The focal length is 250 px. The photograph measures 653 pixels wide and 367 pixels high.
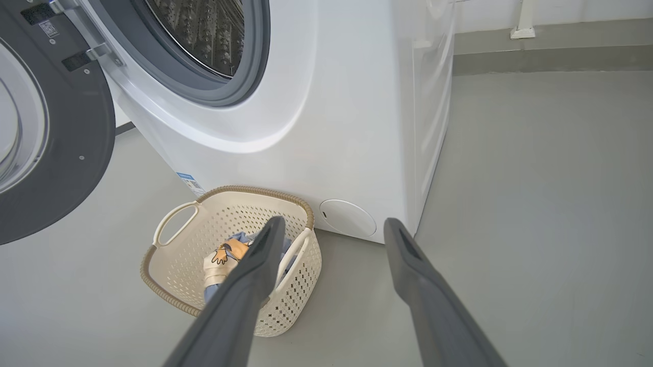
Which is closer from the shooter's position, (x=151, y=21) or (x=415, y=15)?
(x=415, y=15)

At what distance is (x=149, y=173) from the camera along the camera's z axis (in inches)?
37.24

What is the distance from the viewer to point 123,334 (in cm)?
46.2

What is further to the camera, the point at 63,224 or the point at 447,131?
the point at 63,224

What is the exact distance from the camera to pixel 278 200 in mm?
464

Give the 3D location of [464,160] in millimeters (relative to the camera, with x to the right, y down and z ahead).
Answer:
(312, -50, 570)

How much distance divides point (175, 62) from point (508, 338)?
25.36 inches

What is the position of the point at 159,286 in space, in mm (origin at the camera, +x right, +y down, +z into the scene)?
(-249, 155, 372)

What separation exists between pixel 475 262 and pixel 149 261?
0.533 m

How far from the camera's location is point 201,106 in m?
0.421

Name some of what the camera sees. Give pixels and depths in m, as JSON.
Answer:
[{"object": "clothes", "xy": [224, 254], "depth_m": 0.400}, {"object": "basket", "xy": [169, 265], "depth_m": 0.447}, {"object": "washing machine", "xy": [326, 127], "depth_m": 0.310}]

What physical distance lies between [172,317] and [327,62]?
1.698ft

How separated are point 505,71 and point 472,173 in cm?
48.5

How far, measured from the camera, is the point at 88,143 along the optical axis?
42.2 centimetres

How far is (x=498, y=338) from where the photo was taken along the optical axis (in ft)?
1.046

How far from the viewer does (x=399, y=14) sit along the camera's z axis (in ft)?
0.674

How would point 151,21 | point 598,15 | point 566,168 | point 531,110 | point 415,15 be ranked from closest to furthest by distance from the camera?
1. point 415,15
2. point 151,21
3. point 566,168
4. point 531,110
5. point 598,15

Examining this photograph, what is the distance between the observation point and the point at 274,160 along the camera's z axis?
16.04 inches
